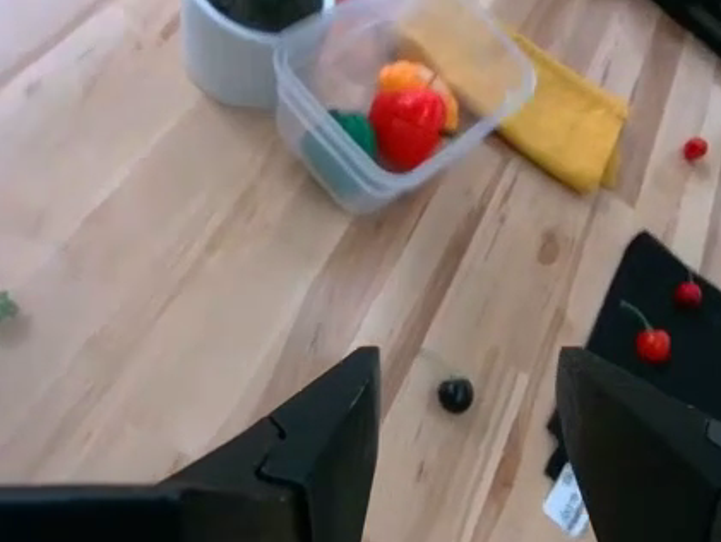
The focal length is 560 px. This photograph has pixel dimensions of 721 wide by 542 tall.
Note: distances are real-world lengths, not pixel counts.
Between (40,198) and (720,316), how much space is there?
0.540 metres

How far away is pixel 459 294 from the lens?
1.379ft

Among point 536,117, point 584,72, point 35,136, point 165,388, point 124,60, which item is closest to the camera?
point 165,388

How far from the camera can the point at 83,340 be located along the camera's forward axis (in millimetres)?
338

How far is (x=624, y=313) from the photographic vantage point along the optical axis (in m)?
0.454

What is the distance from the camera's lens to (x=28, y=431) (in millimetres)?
316

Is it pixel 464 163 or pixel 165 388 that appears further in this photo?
pixel 464 163

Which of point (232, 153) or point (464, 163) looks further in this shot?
point (464, 163)

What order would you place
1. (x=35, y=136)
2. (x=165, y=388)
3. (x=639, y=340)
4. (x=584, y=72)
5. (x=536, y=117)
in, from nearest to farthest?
1. (x=165, y=388)
2. (x=35, y=136)
3. (x=639, y=340)
4. (x=536, y=117)
5. (x=584, y=72)

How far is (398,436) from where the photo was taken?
371mm

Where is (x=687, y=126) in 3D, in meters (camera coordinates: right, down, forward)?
(0.366, -0.163, 0.583)

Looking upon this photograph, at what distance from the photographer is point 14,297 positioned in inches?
13.21

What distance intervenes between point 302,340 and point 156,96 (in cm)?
19.6

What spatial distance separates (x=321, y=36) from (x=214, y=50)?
0.224ft

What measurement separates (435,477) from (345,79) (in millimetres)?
312

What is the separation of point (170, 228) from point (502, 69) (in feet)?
0.875

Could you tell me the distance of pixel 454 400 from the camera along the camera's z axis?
373 millimetres

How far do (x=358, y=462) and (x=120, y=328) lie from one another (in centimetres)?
29.5

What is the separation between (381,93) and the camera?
422mm

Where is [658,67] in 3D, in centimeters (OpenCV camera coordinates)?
(34.1, -23.3, 60.0)

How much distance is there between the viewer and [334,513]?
7.3 centimetres

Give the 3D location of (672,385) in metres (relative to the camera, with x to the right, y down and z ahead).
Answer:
(0.261, 0.096, 0.435)

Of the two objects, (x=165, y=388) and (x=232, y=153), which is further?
(x=232, y=153)
